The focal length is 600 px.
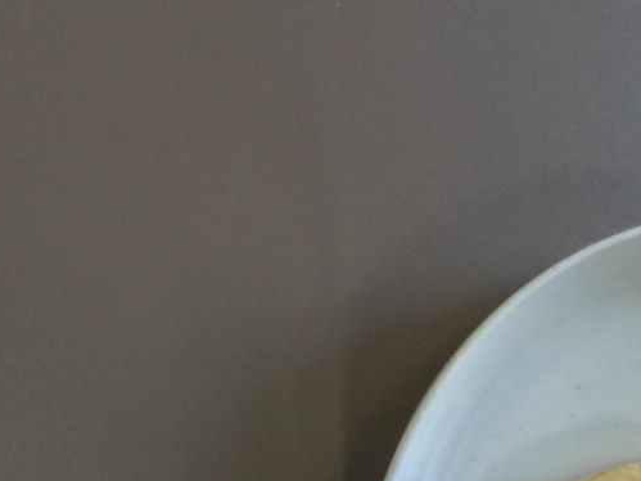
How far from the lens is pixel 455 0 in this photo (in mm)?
170

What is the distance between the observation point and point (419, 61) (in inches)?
6.64

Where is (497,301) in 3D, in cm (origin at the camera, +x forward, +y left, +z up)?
(17.0, -5.1, -1.8)

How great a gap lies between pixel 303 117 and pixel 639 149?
10.2cm

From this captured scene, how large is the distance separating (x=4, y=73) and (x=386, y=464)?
14.3cm

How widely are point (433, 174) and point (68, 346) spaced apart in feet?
0.353

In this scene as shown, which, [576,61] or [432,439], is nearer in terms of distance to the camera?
[432,439]

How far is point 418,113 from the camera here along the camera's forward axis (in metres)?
0.168

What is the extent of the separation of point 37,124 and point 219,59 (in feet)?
0.160

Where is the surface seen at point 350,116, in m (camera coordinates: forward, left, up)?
(0.166, -0.008, 0.034)

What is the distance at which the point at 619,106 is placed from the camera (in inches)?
6.90

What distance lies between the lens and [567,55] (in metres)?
0.174

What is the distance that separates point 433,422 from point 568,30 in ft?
0.393

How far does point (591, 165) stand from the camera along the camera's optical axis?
0.174 metres

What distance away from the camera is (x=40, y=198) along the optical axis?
15.6cm

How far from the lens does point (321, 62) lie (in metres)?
0.165

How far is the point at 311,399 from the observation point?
163mm

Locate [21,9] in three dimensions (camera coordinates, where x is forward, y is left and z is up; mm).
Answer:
(157, 76, 59)

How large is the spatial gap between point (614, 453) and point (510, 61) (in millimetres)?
115
